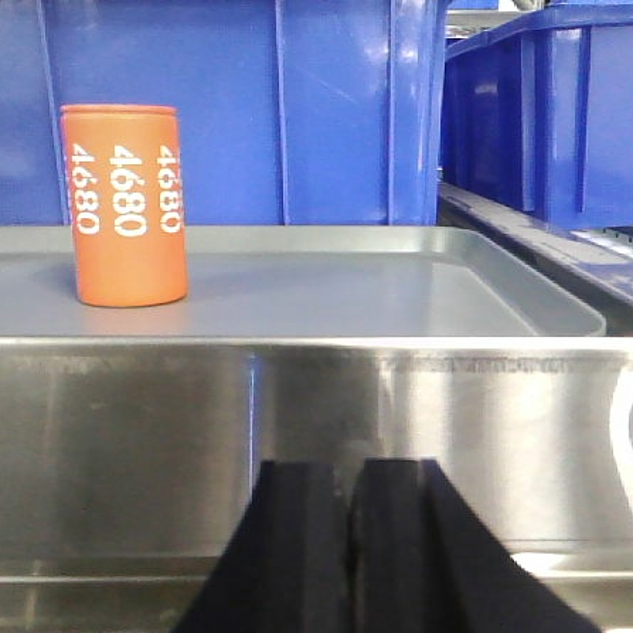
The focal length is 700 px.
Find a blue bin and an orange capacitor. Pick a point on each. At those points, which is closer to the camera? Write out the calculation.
Blue bin: at (622, 113), depth ≈ 56.9 cm
Orange capacitor: at (122, 152), depth ≈ 27.6 cm
Comparison: 27.6 < 56.9
Answer: orange capacitor
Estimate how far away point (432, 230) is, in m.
0.434
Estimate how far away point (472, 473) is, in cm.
21.2
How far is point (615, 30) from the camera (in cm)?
54.8
